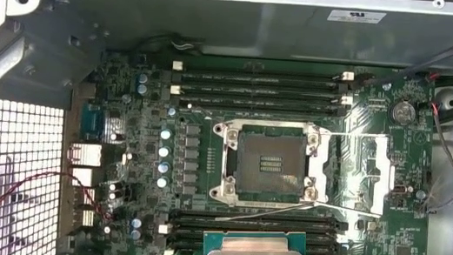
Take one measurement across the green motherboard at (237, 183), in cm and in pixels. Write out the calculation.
Physical size ≈ 28.4 cm
Opposite edges: (103, 183), (429, 183)
Size in pixels = 429 − 103 = 326 px
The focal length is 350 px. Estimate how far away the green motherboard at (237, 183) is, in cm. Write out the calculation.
Depth = focal length × physical size ÷ size in pixels = 350 × 28.4 ÷ 326 = 30.5 cm
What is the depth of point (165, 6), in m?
0.198
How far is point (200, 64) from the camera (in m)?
0.298
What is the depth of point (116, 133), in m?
0.296
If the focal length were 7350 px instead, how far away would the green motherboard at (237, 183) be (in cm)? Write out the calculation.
Depth = focal length × physical size ÷ size in pixels = 7350 × 28.4 ÷ 326 = 640.3 cm
